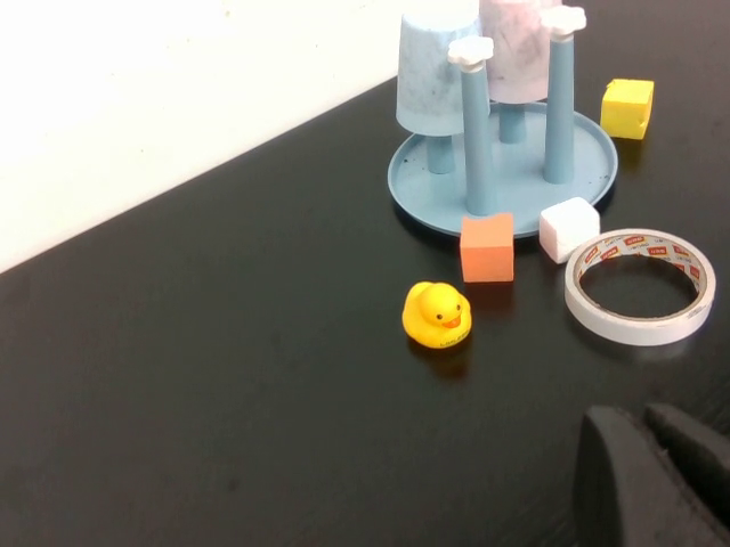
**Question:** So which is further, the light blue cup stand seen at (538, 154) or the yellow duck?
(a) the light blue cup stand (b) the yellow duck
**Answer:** a

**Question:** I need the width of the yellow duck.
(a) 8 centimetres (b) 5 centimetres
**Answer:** b

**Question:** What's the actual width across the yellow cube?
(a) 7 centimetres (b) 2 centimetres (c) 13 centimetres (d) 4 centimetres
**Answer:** d

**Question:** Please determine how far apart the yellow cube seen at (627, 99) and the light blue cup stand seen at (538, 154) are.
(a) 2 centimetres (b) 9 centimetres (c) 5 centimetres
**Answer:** b

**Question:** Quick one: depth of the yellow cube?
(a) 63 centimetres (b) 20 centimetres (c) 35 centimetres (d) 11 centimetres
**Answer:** a

